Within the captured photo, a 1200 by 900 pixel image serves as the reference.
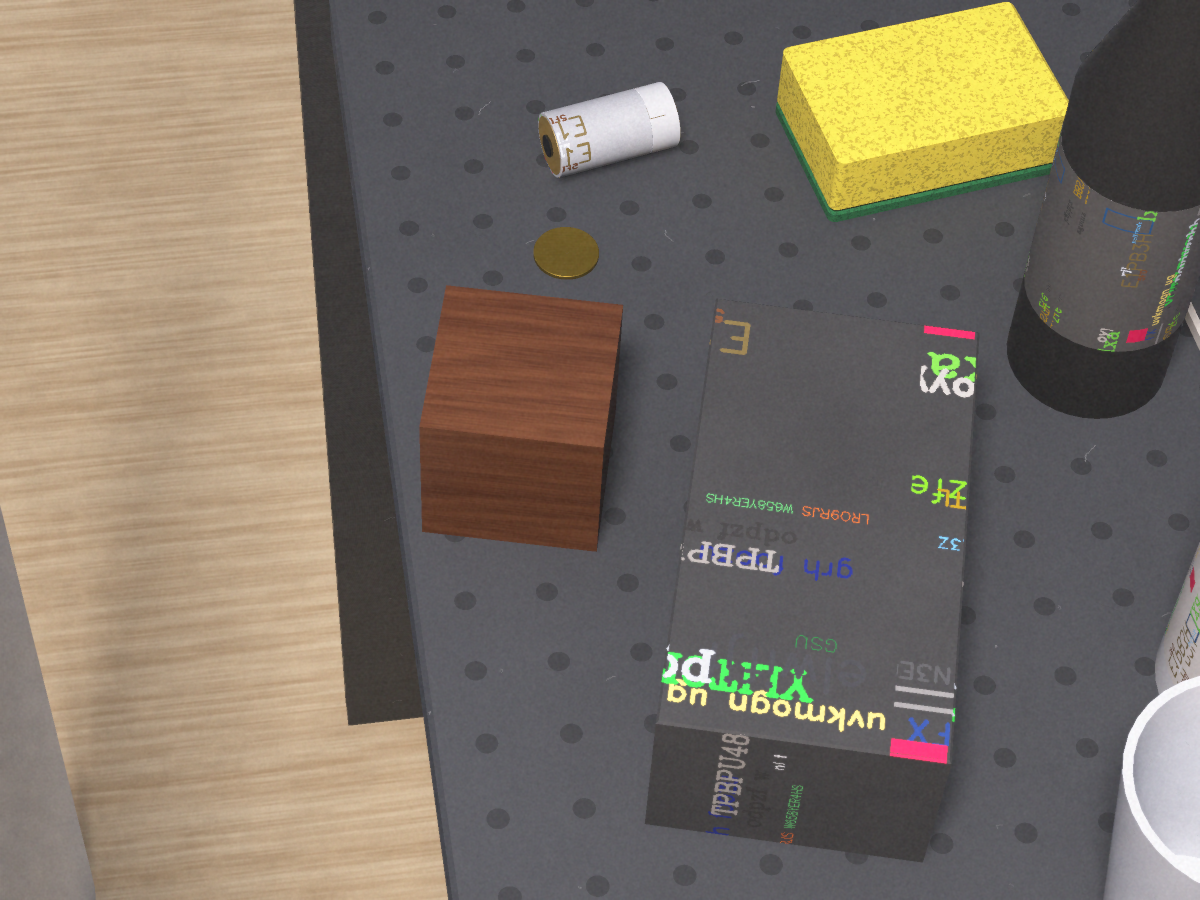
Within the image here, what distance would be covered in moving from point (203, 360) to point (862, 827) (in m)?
1.181

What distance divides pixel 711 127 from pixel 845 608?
0.279m

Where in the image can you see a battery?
(609, 129)

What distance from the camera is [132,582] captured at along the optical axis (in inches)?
72.66

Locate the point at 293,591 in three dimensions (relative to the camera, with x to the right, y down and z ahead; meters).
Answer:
(-0.212, 0.098, 1.846)

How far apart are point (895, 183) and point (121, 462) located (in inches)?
39.21

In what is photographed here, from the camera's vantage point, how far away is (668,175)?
3.433ft

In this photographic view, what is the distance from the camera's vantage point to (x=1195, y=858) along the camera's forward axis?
0.873 meters

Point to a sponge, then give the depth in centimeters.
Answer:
[920,110], 102.2 centimeters

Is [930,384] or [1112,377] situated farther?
[1112,377]

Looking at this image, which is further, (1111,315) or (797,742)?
(1111,315)

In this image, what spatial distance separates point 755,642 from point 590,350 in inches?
5.12

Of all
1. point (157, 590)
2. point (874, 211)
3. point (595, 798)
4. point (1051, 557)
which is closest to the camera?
point (595, 798)

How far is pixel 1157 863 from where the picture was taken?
77.7cm

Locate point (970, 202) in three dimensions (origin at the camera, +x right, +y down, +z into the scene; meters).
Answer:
(0.145, -0.097, 1.044)

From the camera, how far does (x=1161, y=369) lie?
0.975 metres

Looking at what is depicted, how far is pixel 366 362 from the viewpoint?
147.4 cm

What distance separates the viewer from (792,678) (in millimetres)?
834

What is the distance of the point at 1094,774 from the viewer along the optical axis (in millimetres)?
895
